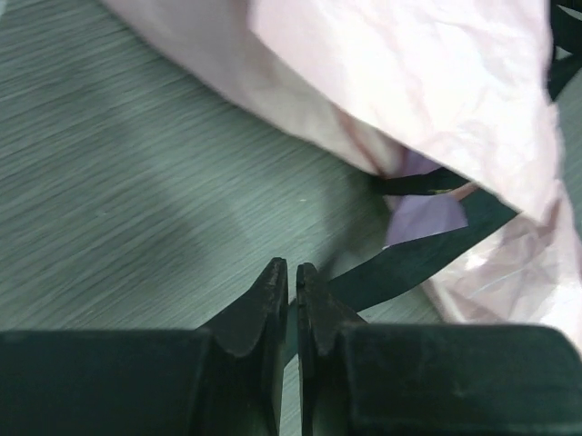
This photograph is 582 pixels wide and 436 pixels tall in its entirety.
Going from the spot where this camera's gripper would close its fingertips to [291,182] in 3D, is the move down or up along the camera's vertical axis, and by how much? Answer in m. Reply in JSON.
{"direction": "up", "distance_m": 0.037}

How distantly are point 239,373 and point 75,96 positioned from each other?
0.152 metres

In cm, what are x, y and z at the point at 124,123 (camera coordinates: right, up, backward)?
(-7.0, 4.0, -16.6)

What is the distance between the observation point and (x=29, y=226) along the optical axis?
0.155 m

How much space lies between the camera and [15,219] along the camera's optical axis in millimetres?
152

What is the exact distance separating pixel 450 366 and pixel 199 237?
0.164m

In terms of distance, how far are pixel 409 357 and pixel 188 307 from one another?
16.9 centimetres

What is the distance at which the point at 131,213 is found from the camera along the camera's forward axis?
171 millimetres

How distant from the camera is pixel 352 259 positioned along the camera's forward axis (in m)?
0.228

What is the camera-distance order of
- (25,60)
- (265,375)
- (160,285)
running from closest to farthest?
(265,375) → (25,60) → (160,285)

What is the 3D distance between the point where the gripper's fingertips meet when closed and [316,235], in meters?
0.068

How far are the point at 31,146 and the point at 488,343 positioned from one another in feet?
0.562

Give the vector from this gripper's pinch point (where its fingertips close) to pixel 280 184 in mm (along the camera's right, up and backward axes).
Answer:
(-5, 36, -52)

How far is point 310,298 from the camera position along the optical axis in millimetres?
101

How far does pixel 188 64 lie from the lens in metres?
0.167

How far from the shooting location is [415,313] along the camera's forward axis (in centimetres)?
25.4

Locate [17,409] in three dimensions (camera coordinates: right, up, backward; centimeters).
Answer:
(-2.1, -1.5, -3.0)

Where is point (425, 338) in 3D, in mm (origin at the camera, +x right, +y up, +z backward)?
(11, -10, -33)

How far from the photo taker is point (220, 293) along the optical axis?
194 millimetres

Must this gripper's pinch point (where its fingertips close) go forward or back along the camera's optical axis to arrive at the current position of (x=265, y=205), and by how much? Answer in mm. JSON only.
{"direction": "forward", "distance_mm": 50}

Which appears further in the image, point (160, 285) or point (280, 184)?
point (280, 184)

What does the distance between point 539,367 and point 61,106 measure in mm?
175

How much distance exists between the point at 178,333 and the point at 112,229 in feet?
0.492

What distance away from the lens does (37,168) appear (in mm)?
154

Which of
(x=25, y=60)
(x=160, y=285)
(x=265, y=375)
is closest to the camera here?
(x=265, y=375)
